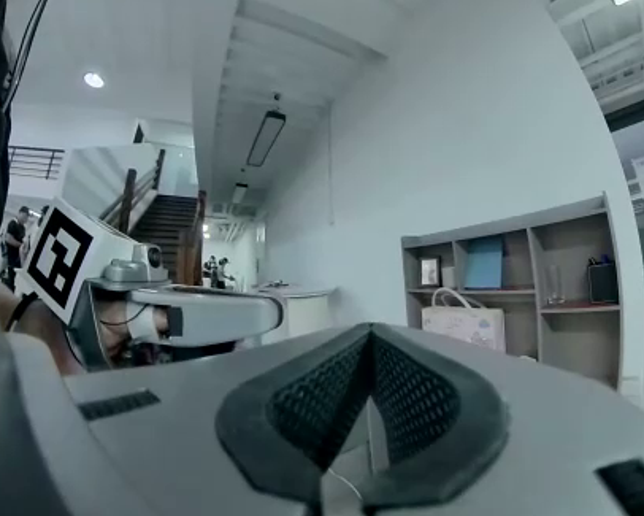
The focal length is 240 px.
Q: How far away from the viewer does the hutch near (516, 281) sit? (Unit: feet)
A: Looks like 2.4 ft.
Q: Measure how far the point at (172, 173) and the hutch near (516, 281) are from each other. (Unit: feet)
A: I get 19.2 ft.
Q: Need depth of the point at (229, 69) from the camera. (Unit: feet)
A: It's roughly 5.6 ft from the lens.
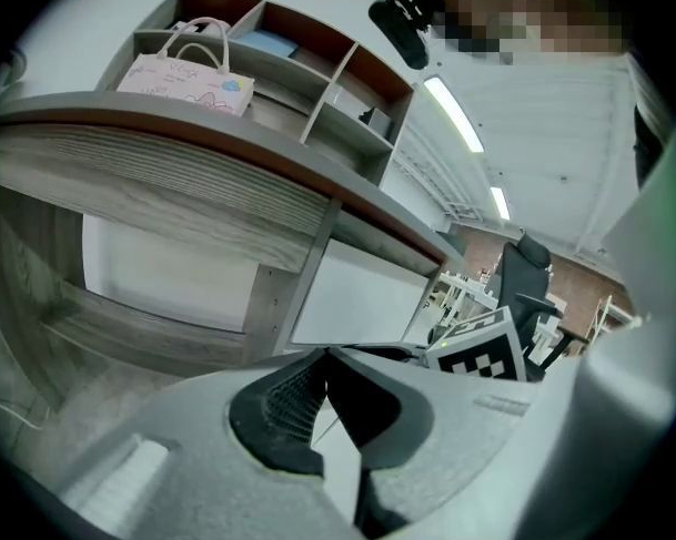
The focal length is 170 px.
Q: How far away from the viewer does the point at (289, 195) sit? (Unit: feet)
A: Looks like 0.4 ft.
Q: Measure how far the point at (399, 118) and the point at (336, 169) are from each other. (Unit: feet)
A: I get 2.0 ft.
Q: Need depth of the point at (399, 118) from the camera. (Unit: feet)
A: It's roughly 1.4 ft from the lens.
